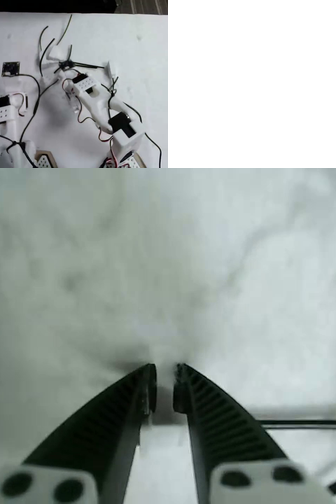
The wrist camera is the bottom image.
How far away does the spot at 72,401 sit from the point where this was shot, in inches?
5
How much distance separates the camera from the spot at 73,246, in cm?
11
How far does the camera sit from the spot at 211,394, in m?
0.11
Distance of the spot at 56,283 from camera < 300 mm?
yep
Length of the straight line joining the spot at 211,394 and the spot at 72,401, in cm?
6
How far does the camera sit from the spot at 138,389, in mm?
112
